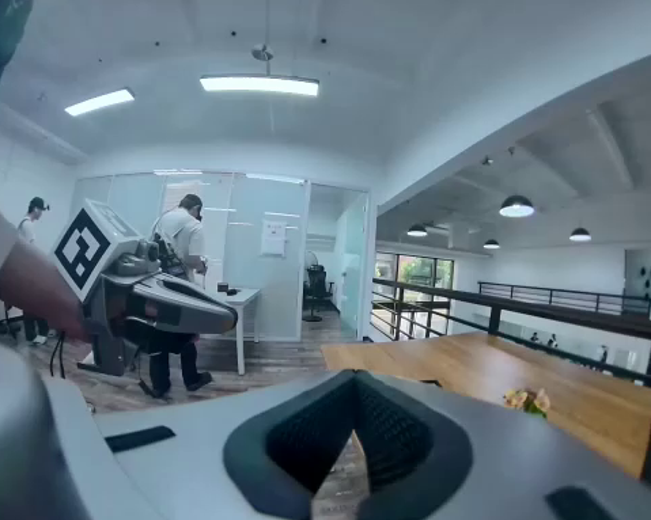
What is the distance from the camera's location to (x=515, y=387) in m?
0.415

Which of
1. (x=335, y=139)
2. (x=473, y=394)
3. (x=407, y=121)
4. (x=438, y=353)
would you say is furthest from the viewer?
(x=335, y=139)

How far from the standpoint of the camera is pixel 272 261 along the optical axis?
9.302ft

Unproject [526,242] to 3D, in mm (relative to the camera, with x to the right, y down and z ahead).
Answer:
(5527, -579, 4100)

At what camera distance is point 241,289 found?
2571 millimetres

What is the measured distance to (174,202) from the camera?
103.63 inches

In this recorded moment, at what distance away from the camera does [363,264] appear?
303.1 cm

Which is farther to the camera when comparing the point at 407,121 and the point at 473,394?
the point at 407,121

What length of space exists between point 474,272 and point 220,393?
7437mm

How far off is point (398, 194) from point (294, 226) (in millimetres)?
1496

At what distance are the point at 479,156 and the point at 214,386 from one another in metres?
3.051

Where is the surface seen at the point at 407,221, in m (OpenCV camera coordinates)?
(2.179, -1.053, 5.209)

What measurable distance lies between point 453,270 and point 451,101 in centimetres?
567.2

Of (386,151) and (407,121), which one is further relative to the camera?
(386,151)

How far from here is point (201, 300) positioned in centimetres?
19.0

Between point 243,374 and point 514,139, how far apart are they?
3.091 meters

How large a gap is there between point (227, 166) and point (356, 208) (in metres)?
2.079

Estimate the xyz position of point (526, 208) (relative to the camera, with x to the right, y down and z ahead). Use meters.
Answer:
(2.715, -0.765, 1.990)

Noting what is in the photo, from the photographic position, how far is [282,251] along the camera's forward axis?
286.0cm

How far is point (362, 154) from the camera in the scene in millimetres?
2959

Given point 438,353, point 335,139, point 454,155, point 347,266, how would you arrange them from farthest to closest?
point 347,266 → point 335,139 → point 454,155 → point 438,353

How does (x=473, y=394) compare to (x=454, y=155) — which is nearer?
(x=473, y=394)

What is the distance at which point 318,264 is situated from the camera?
4893 millimetres
